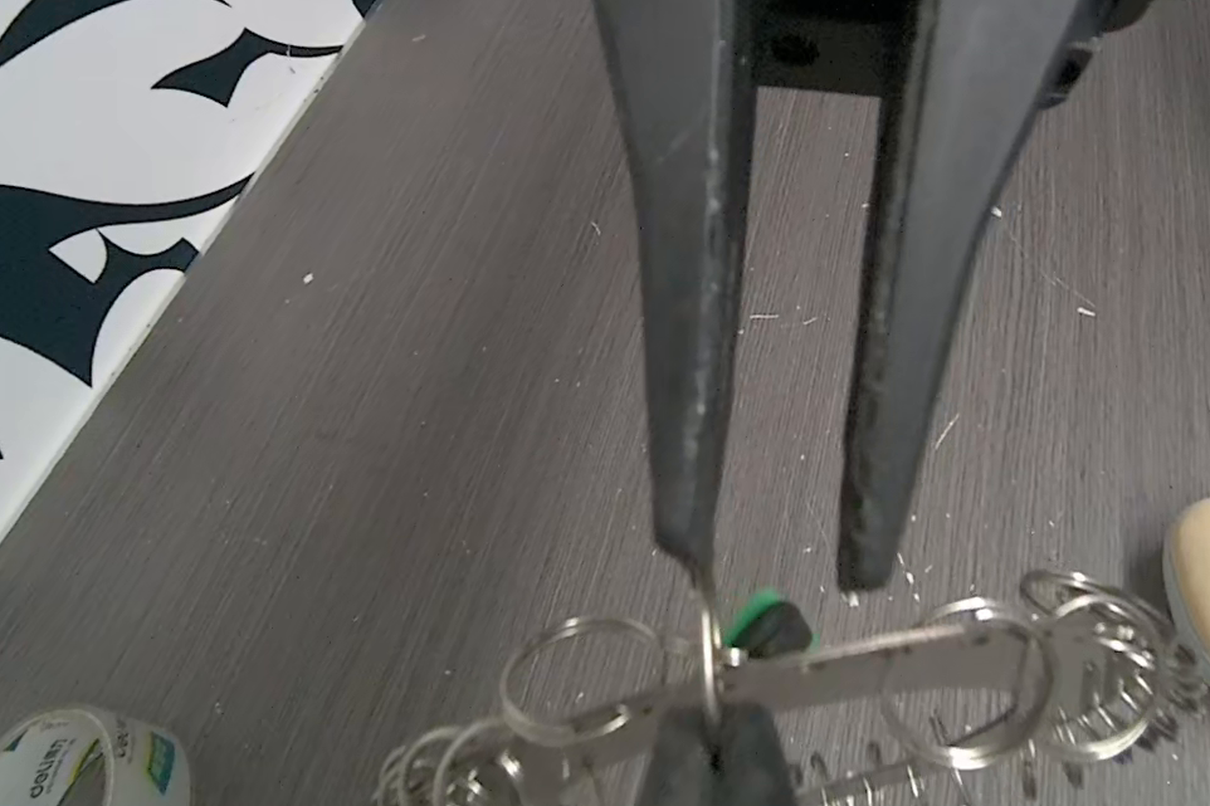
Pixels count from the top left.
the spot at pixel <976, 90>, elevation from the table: 33.6 centimetres
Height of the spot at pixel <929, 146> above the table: 33.4 centimetres
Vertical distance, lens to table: 39.4 centimetres
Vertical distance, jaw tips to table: 29.1 centimetres
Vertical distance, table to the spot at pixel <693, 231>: 33.3 centimetres
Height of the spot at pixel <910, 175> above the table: 33.3 centimetres
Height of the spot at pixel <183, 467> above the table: 0.0 centimetres
